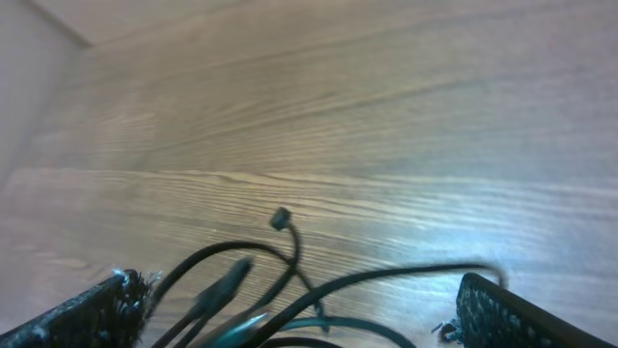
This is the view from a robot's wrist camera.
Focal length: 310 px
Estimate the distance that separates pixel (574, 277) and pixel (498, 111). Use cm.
16
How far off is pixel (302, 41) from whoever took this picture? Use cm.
50
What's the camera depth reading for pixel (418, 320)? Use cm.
28
